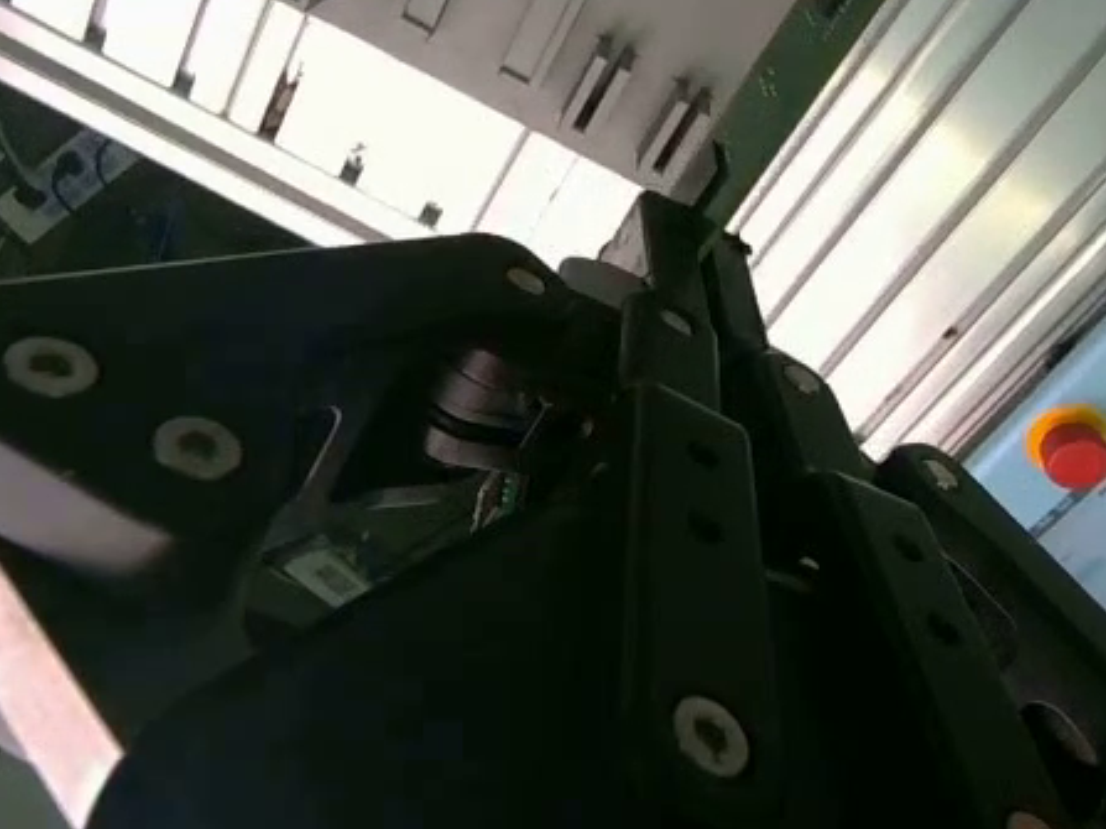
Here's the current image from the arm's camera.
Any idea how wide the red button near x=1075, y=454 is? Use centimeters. 3 cm
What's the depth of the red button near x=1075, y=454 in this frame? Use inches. 17 in
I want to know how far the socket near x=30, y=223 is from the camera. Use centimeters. 138 cm
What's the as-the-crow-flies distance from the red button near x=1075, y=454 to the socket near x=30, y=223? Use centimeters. 142 cm
